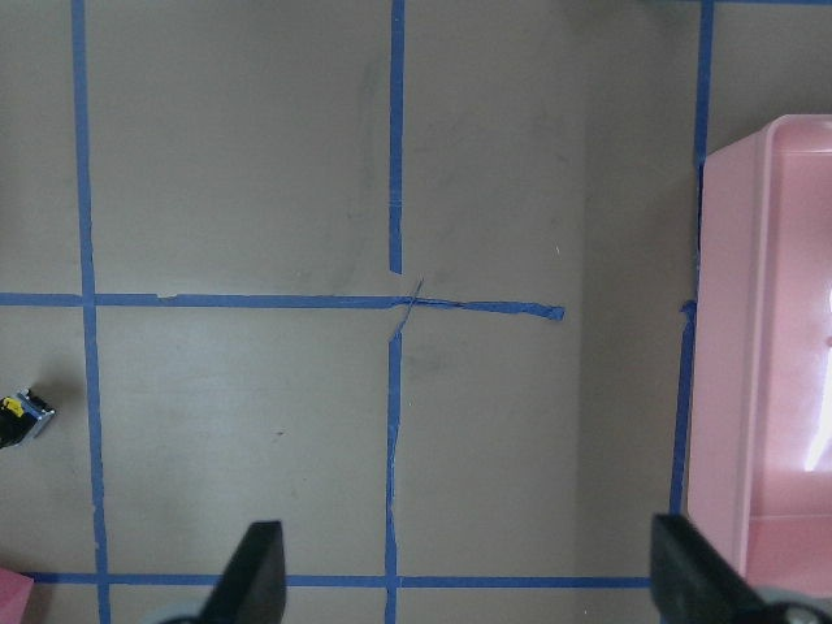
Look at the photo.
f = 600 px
Along the approach axis only, how far from the fingertips to the pink bin located at (775, 529)?
[a] 630 mm [b] 316 mm
b
Estimate how far the pink bin located at (775, 529) sits to the left or right of the gripper tips.
[a] left by 275 mm [b] right by 275 mm
b
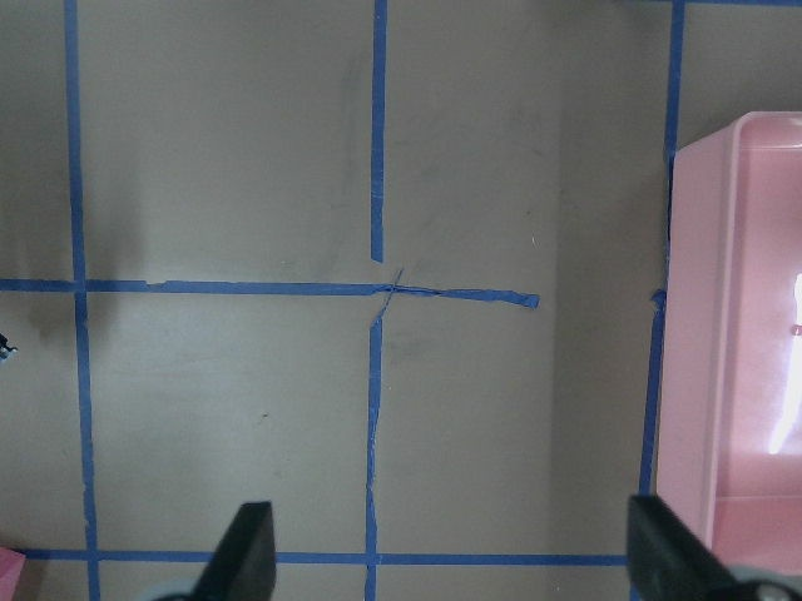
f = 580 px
Along the approach axis only, how far from the fingertips to the pink bin located at (731, 425)?
[a] 730 mm [b] 332 mm
b
Estimate how far the pink bin located at (731, 425) sits to the left or right of the gripper tips.
[a] left by 265 mm [b] right by 265 mm
b
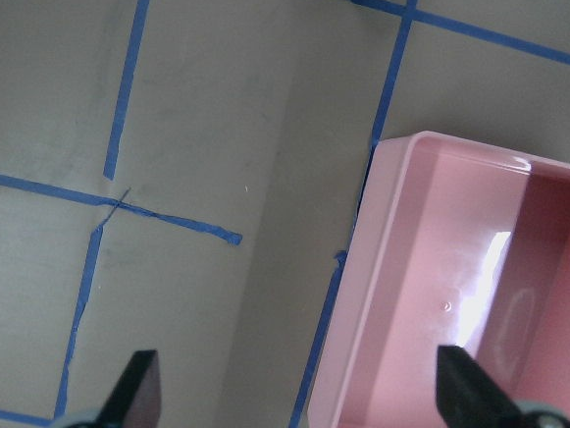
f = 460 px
Along the approach axis only, how far from the fingertips to the pink bin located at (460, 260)?
[a] 492 mm [b] 818 mm [c] 177 mm [d] 295 mm
d
Estimate how far the pink bin sits to the left or right of the gripper tips.
[a] left by 185 mm [b] right by 185 mm
b
